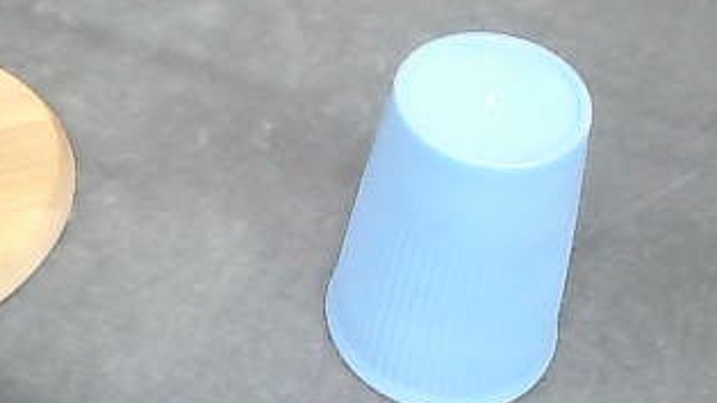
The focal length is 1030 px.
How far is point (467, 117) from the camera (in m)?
0.287
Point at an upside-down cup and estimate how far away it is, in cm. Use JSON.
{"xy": [463, 237], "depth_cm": 29.4}
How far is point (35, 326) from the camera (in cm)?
36.1
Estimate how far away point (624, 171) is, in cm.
42.5
